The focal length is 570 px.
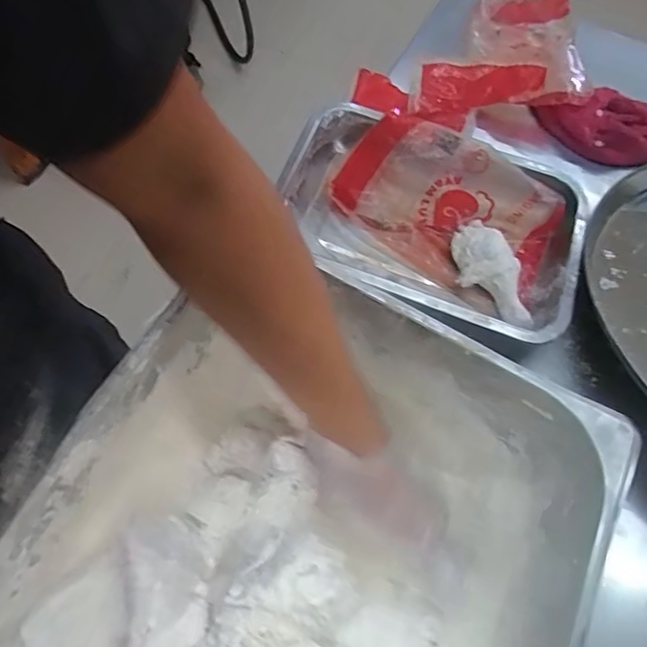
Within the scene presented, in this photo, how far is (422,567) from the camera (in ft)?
1.391

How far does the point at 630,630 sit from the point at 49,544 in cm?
43.3

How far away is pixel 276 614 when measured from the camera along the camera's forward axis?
1.178 ft

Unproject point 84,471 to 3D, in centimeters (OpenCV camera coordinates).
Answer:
(-15.5, 9.4, 38.6)

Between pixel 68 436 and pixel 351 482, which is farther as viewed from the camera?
pixel 351 482

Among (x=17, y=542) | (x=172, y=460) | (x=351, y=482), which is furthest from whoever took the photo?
(x=172, y=460)

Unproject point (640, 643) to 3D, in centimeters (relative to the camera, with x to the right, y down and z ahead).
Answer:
(24.2, 24.1, 46.6)

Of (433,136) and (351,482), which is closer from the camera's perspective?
(351,482)

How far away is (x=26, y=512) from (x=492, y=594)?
12.25 inches

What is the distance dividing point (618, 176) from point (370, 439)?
0.487 m

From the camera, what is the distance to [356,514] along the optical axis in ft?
1.425

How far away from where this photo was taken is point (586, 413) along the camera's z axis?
1.274 ft

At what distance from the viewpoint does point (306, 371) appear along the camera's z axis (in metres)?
0.366

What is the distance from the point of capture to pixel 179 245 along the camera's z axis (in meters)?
0.325

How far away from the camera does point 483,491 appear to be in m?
0.479

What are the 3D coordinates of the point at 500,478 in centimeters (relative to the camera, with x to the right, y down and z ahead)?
(14.1, 12.1, 47.1)

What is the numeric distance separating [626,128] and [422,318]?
431 mm

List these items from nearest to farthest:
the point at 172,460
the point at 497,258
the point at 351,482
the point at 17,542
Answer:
1. the point at 17,542
2. the point at 351,482
3. the point at 172,460
4. the point at 497,258

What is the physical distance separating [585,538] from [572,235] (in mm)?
328

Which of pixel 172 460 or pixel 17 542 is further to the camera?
pixel 172 460

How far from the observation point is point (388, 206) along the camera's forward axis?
0.612 metres

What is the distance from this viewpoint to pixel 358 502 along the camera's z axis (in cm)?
42.7

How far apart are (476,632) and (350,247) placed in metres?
0.355
